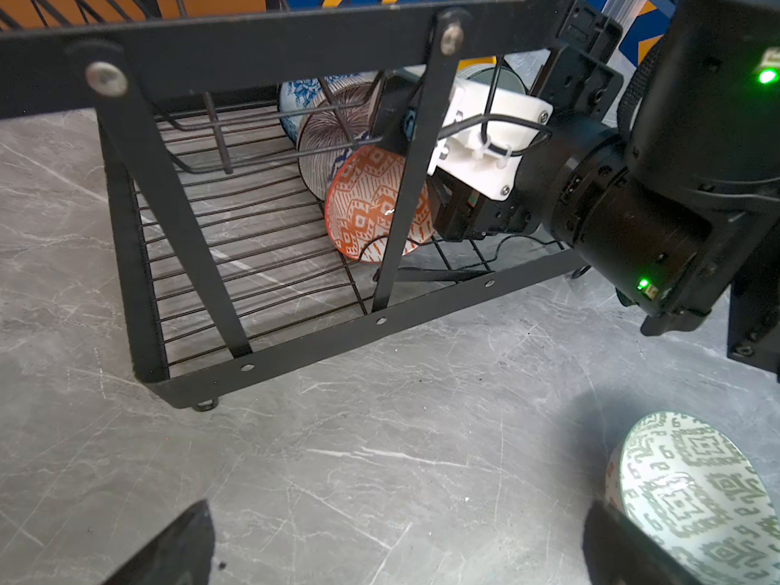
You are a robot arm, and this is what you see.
In your own frame, how far and which ways do you need to move to touch the dish rack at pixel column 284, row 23? Reply in plain English.
Go 3.0 cm to the left, 10.5 cm up and 6.6 cm forward.

How far does the hand have to reach forward to get level with the green-white patterned bowl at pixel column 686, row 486? Reply in plain English.
Roughly 15.0 cm.

Determine the left-right offset of the green-white patterned bowl from the fingertips. Reply in plain English.
23.3 cm to the right, roughly.

